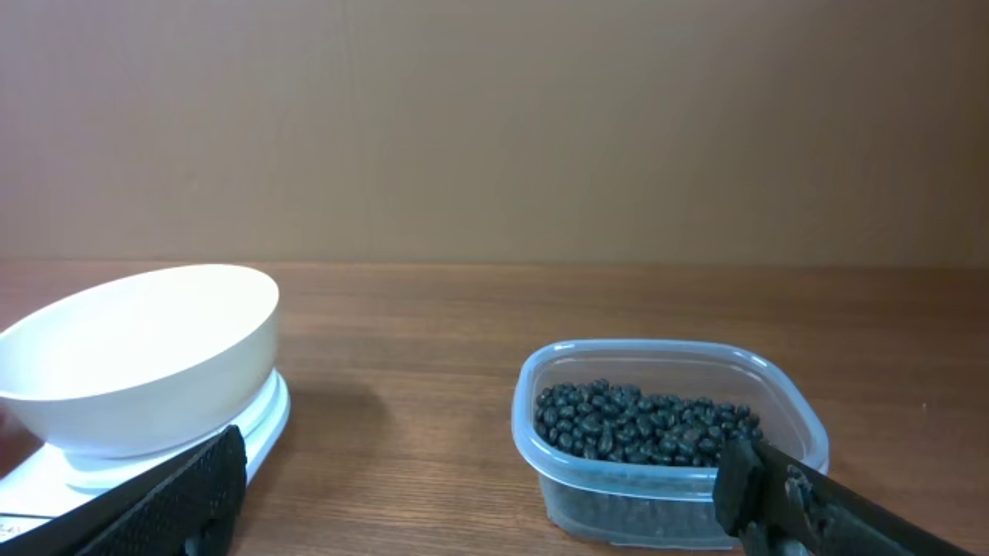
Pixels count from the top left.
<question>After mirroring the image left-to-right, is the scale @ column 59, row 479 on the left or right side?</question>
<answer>right</answer>
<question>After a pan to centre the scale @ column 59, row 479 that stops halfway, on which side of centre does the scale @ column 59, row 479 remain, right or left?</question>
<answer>left</answer>
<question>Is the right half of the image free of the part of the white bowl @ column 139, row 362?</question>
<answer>yes</answer>
